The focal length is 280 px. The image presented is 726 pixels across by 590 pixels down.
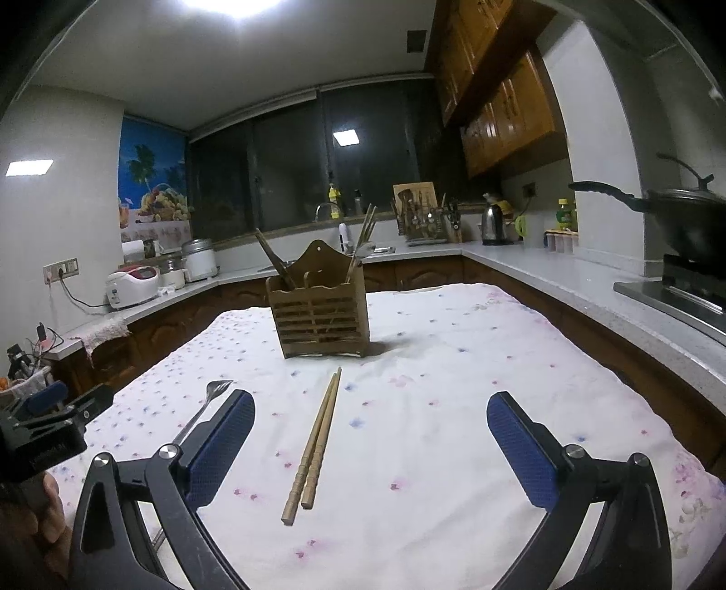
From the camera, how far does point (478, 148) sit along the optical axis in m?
1.510

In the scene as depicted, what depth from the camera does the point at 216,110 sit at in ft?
5.996

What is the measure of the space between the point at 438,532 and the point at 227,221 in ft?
8.772

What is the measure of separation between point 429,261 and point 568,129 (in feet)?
2.831

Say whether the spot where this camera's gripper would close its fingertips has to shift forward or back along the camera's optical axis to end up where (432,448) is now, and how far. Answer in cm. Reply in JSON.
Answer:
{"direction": "forward", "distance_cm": 7.6}

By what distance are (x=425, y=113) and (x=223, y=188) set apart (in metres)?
1.901

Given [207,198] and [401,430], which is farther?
[207,198]

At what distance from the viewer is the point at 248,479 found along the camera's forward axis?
0.186 meters

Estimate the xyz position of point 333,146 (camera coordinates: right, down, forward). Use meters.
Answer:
(-0.287, -1.354, 2.007)

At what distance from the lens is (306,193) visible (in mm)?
2127

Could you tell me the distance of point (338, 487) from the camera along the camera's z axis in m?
0.178

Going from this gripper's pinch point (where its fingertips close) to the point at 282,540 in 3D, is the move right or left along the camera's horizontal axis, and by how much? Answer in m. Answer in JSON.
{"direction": "left", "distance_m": 0.057}

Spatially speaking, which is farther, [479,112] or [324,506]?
[479,112]

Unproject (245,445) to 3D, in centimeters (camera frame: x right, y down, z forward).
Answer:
(-11.7, 12.8, 22.7)

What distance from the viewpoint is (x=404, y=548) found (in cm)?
12.3

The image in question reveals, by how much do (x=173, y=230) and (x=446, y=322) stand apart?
2.633 metres

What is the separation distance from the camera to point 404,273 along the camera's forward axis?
130.5 cm

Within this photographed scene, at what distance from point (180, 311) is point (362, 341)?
1261 mm

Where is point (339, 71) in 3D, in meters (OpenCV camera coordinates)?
(-0.232, -1.955, 1.645)

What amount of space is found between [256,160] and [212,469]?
8.603 ft

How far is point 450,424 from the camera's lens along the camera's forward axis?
231 millimetres

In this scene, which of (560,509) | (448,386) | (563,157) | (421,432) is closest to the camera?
(560,509)

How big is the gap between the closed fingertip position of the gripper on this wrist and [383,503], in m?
0.101

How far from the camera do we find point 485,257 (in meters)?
0.881

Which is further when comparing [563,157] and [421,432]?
[563,157]

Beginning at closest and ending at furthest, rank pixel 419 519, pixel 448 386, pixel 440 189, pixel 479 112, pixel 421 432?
1. pixel 419 519
2. pixel 421 432
3. pixel 448 386
4. pixel 479 112
5. pixel 440 189

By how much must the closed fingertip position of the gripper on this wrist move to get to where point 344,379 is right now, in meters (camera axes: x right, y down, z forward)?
(-0.030, 0.047, 0.204)
